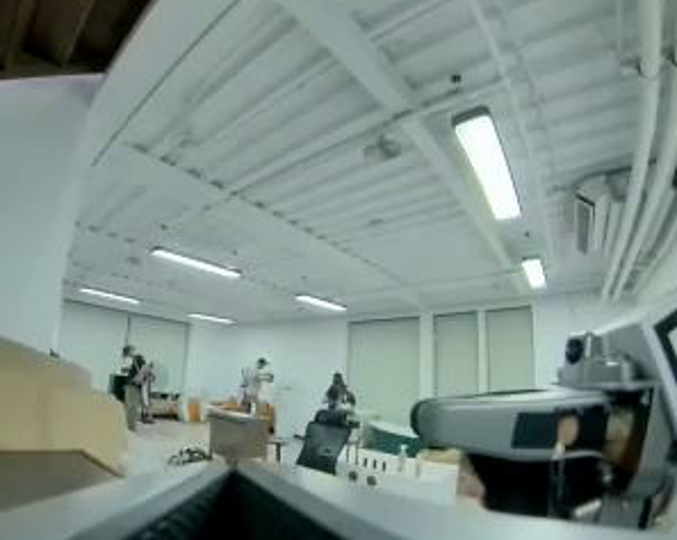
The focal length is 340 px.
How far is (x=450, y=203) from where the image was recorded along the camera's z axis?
114.59 inches

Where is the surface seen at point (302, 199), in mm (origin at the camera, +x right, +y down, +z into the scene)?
(-295, -602, 2900)

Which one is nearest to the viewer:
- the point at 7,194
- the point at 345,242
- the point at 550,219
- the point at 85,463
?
the point at 85,463

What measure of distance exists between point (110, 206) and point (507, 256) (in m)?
4.007

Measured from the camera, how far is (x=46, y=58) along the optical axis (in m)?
1.062

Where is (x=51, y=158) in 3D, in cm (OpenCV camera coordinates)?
(-129.7, -56.4, 119.8)

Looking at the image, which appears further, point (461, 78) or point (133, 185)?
point (133, 185)

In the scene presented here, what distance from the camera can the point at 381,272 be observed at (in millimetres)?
4558

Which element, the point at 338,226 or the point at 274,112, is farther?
the point at 338,226

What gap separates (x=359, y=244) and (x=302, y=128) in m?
1.885

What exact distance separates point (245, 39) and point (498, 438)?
5.985 ft

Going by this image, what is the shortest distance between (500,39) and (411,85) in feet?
1.642

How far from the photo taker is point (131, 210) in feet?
9.539

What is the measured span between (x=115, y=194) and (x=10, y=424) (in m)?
2.674

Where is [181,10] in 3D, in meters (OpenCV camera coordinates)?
(-0.533, -1.023, 1.055)

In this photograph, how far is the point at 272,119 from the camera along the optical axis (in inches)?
78.13

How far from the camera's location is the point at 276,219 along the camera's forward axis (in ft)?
10.430

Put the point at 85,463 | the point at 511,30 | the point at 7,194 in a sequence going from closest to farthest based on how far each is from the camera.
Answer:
1. the point at 85,463
2. the point at 7,194
3. the point at 511,30

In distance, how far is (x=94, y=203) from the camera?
2.732m

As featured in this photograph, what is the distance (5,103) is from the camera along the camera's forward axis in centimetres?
96.8

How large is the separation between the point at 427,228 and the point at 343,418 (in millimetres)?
1977

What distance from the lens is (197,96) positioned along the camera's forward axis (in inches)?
68.99
